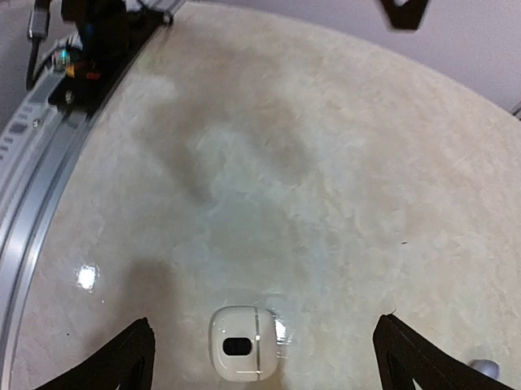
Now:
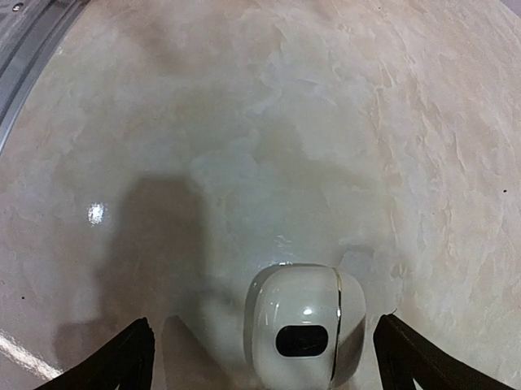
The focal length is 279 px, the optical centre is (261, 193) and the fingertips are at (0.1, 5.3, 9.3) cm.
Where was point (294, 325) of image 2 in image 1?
[232, 337]
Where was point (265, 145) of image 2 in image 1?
[215, 237]
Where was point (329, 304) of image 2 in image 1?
[251, 326]
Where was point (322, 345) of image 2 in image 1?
[248, 349]
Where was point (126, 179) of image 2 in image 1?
[133, 260]
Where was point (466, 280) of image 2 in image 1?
[366, 311]
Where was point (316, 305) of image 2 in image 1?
[243, 327]
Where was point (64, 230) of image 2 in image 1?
[95, 291]
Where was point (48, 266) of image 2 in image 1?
[86, 314]
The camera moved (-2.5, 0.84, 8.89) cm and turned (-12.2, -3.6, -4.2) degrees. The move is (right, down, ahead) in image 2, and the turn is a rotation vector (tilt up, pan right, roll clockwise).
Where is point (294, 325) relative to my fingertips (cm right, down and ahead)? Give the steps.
Same point in image 1: (232, 337)
Lens distortion: too large to triangulate
Estimated depth ≈ 9.0 cm
Right of the camera ≈ 1.2 cm
Down from the camera ≈ 4.6 cm
From the fingertips = (right, down, depth) - fingertips = (1.2, 4.6, 9.0) - (0.1, 5.3, 9.3) = (1.1, -0.7, -0.3) cm
Between the fingers? yes
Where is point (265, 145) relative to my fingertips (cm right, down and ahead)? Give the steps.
Same point in image 1: (215, 237)
Lens distortion: small
With the camera's turn undone = (215, 237) rotated by (12.2, 3.6, 4.2) degrees = (232, 174)
Shift in x = 232 - 265 = -33 px
Pixels from centre = 232 - 261 = -29 px
Depth = (focal length × move right - pixels from centre × move ahead) / shift = (279 × (-2.5) - (-29) × 8.89) / (-33) = (-697.5 - (-257.81)) / (-33) = -439.69 / (-33) = 13.3 cm
Right of the camera = (x - centre x) × depth / focal length = (265 - 261) × 13.3 / 279 = 0.2 cm
Down from the camera = (y - centre y) × depth / focal length = (145 - 193) × 13.3 / 279 = -2.3 cm
From the fingertips = (right, down, depth) - fingertips = (0.2, -2.3, 13.3) - (0.1, 5.3, 9.3) = (0.1, -7.6, 4.0) cm
Between the fingers? no
